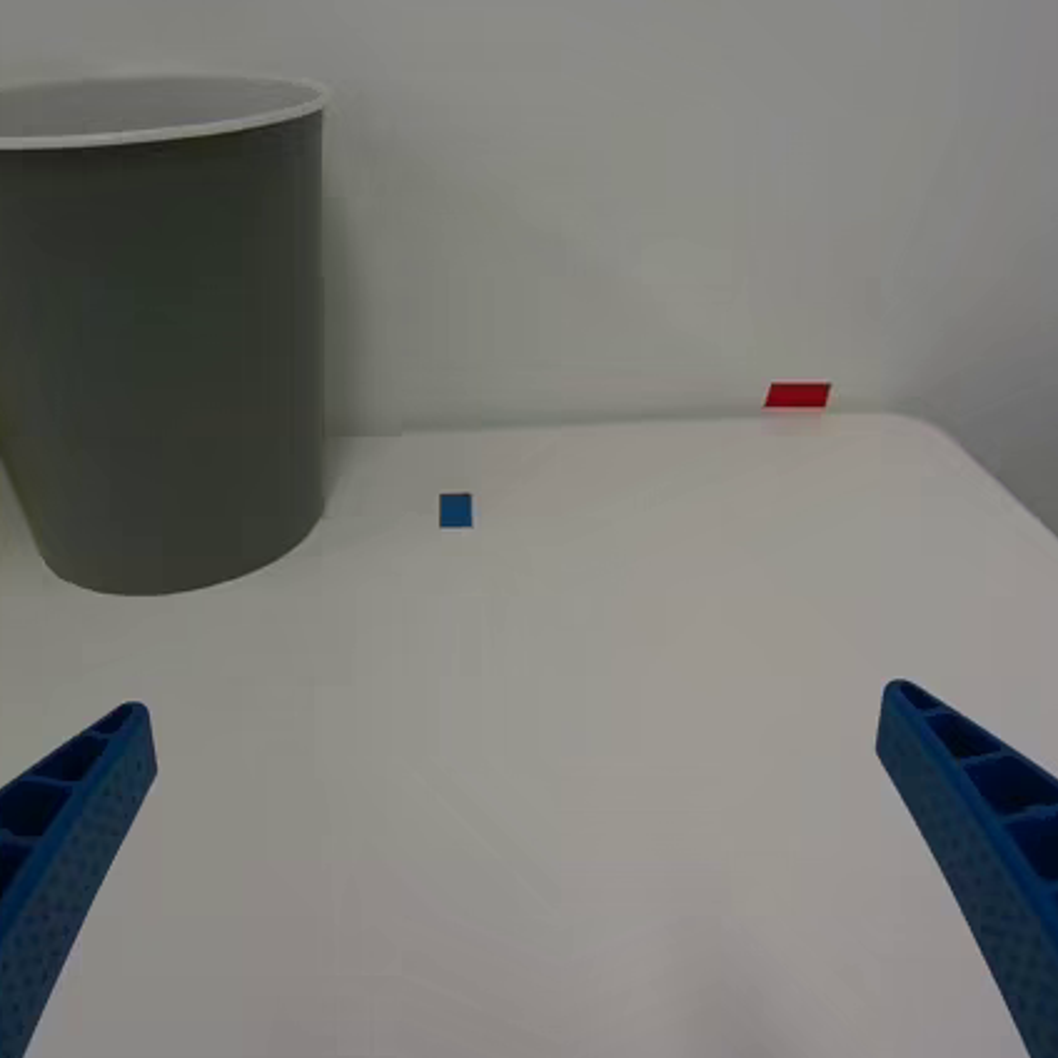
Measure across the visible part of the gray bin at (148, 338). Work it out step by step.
Actual size ≈ 27.6 cm
Opposite edges: (123, 78), (123, 592)
Size in the image = 592 − 78 = 514 px
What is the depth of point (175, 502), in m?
0.467
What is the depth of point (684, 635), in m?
0.465
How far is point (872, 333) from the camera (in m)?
0.663
